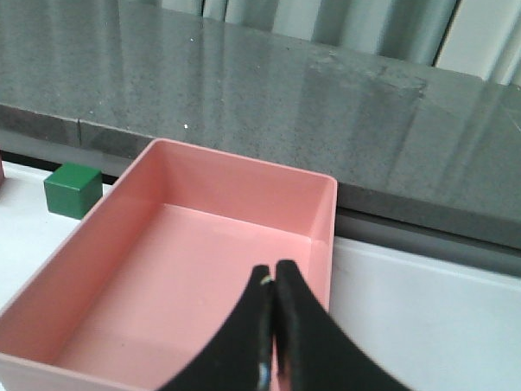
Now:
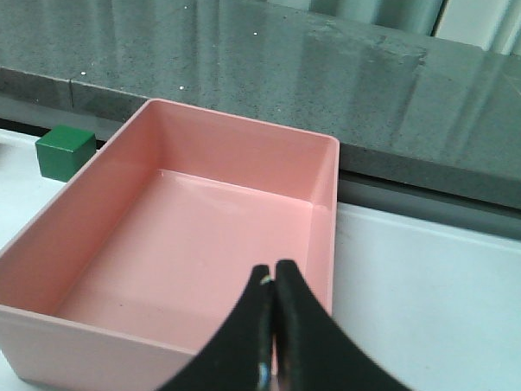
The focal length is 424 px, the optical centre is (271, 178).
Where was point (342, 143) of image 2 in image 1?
[340, 182]
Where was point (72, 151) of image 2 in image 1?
[78, 190]
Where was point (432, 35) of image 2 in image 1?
[433, 65]
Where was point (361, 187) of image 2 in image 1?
[359, 222]
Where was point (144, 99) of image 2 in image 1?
[150, 139]
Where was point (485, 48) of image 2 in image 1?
[485, 79]
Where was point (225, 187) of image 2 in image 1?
[226, 222]
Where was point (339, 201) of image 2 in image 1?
[337, 235]
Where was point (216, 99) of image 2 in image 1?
[219, 138]
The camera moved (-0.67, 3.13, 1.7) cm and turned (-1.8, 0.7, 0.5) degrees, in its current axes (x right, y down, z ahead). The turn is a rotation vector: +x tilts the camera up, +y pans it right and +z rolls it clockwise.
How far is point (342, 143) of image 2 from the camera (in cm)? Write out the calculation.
Same point in image 1: (340, 182)
Lens distortion: small
Corrected for the turn = (340, 182) rotated by (1.8, -0.7, -0.5) degrees = (335, 168)
Parallax in y = 168 - 143 = 25 px
Pixels from centre = 168 - 178 = -10 px
Depth = (focal length × move down - pixels from centre × move ahead) / parallax = (424 × 3.13 - (-10) × 1.7) / 25 = (1327.12 - (-17)) / 25 = 1344.12 / 25 = 53.8 cm
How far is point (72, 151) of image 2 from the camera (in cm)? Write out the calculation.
Same point in image 1: (78, 190)
Lens distortion: small
Corrected for the turn = (78, 190) rotated by (1.8, -0.7, -0.5) degrees = (72, 178)
Parallax in y = 178 - 151 = 27 px
Pixels from centre = 178 - 178 = 0 px
Depth = (focal length × move down - pixels from centre × move ahead) / parallax = (424 × 3.13 - 0 × 1.7) / 27 = (1327.12 - 0) / 27 = 1327.12 / 27 = 49.2 cm
